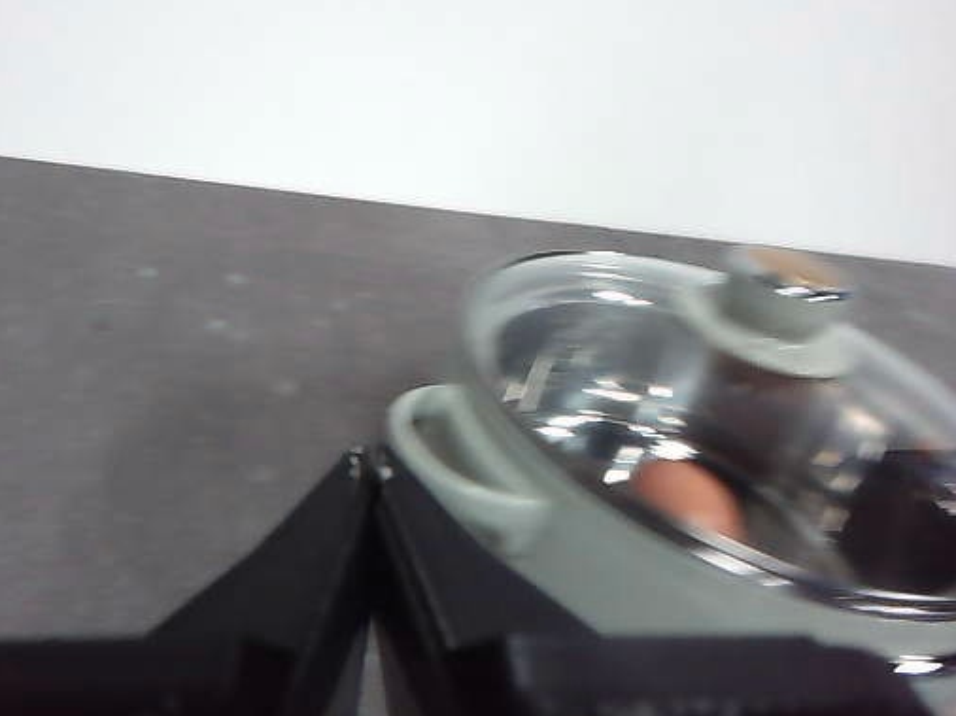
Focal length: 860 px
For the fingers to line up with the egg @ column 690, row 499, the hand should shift 14.1 cm right.
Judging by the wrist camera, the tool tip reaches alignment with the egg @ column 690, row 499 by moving down.
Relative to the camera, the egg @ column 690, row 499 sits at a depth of 37.8 cm.
